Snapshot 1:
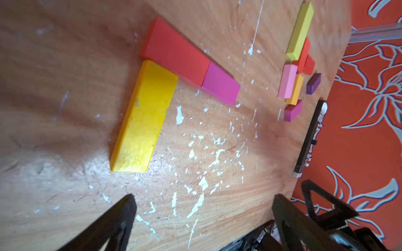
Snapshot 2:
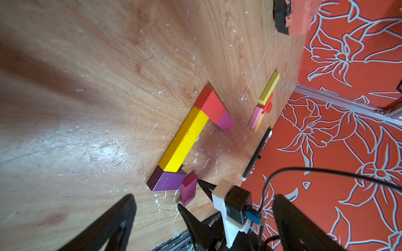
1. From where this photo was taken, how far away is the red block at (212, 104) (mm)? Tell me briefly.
Close to 203 mm.
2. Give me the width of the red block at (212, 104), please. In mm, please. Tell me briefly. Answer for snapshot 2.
It's about 30 mm across.
